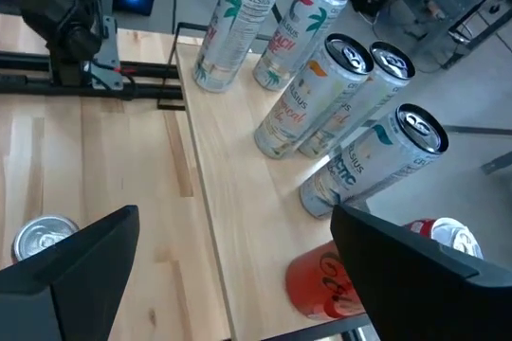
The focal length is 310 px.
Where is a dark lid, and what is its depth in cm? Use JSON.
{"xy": [346, 51], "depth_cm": 28.9}
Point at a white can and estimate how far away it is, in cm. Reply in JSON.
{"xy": [239, 14], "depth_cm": 32.3}
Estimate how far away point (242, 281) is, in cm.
30.7
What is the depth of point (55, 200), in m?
0.429
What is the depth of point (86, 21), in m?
0.415
